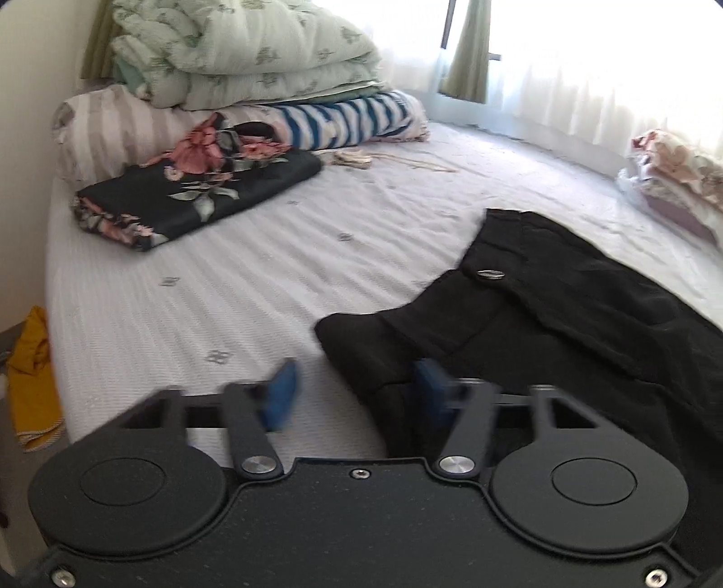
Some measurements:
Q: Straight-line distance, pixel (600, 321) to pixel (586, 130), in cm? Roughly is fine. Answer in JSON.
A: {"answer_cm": 148}
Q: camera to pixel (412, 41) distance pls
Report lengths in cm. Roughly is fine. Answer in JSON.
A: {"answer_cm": 115}
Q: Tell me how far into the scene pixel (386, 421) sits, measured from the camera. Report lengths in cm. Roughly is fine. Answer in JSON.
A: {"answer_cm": 13}
